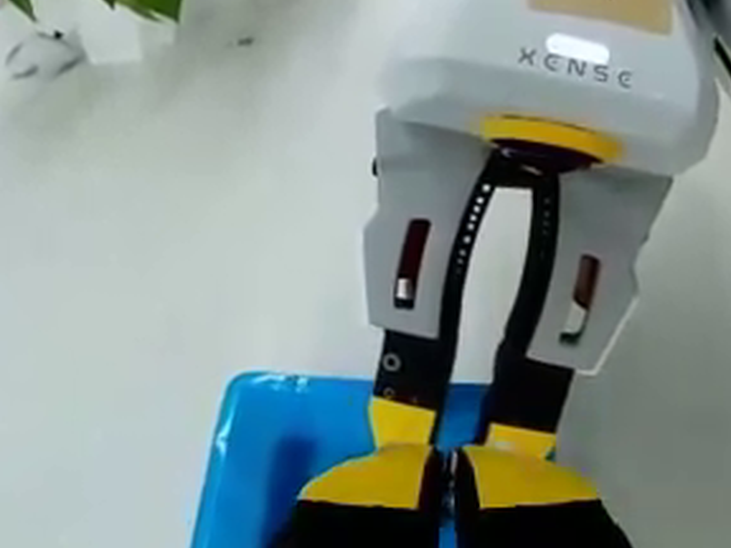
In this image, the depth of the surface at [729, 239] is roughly 288 mm.
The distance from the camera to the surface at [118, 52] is 514 mm.
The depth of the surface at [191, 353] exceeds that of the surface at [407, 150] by 128 mm.
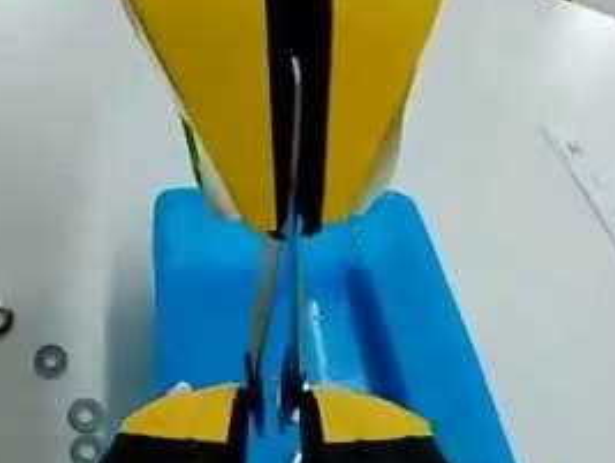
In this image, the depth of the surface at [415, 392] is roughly 207 mm.
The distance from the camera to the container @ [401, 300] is 228 mm.
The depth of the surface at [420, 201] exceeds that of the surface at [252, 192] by 246 mm.
